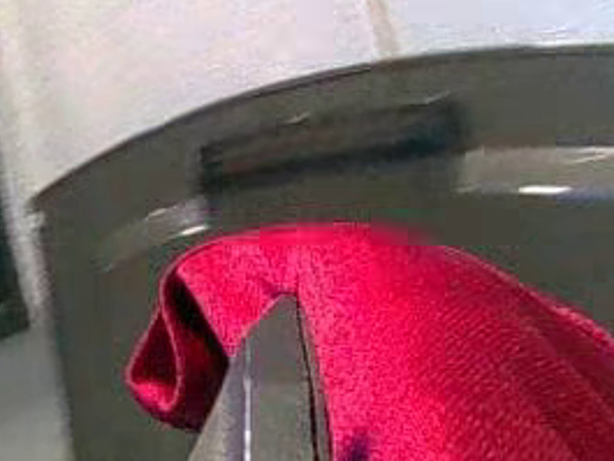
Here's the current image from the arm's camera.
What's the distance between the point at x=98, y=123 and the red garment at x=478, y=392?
It's about 66.7 centimeters.
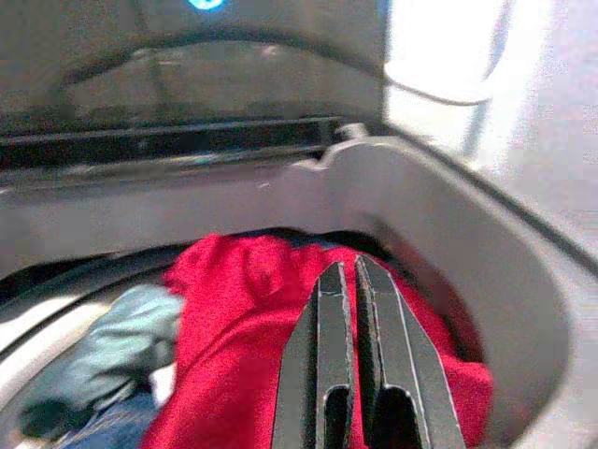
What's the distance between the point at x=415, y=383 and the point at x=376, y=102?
It's about 32.6 centimeters.
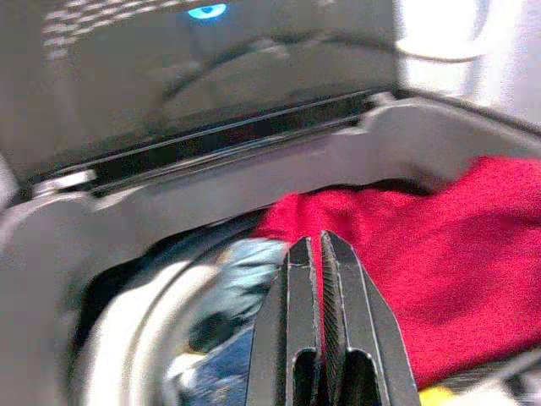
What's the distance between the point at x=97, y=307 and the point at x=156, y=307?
It's about 6.1 centimeters.
